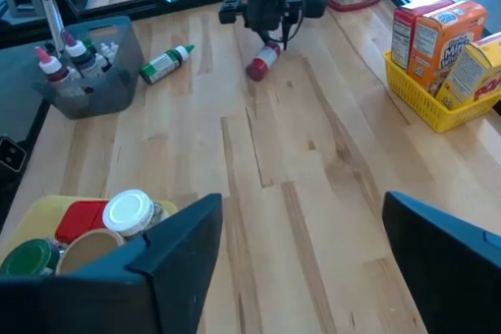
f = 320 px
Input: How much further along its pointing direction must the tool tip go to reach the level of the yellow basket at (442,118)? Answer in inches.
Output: approximately 12.6 inches
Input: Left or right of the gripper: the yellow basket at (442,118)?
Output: right
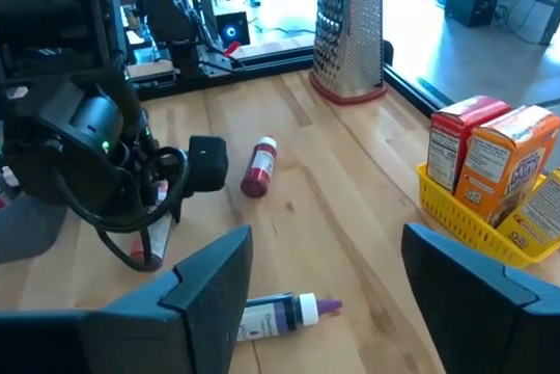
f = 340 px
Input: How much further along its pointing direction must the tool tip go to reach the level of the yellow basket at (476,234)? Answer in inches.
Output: approximately 8.2 inches
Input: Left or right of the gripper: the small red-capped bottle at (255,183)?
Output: left
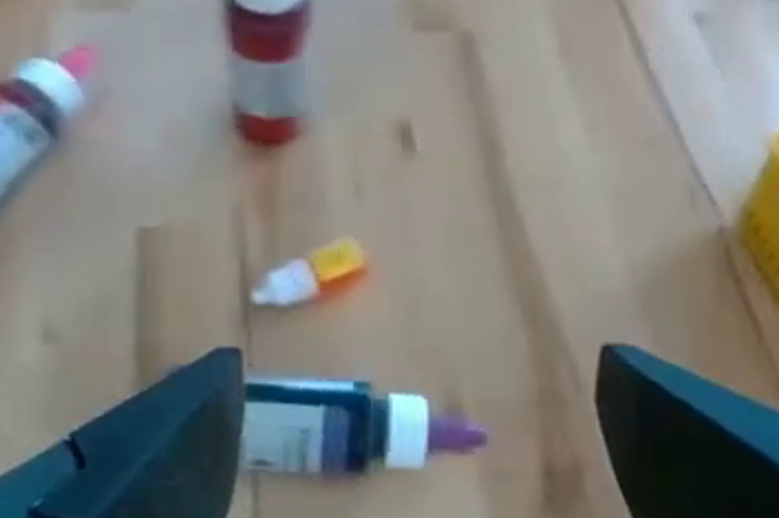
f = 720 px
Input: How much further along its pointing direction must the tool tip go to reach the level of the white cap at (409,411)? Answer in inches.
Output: approximately 5.1 inches
